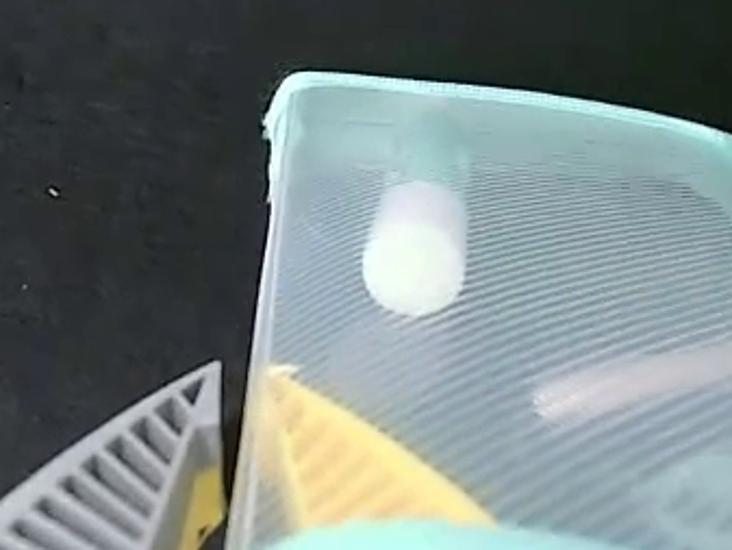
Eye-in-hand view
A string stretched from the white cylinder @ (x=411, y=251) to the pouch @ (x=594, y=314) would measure 39mm.
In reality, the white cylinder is 22mm wide.
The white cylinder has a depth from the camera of 210mm.
